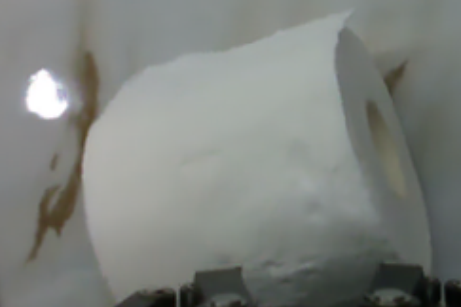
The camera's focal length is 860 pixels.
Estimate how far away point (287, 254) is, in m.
0.301
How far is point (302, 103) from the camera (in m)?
0.300
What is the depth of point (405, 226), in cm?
32.1
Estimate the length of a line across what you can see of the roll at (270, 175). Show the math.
Physical size ≈ 13.3 cm
Edge pixels: (88, 225), (403, 140)
Apparent size = √((403 - 88)² + (225 - 140)²) = 326 px
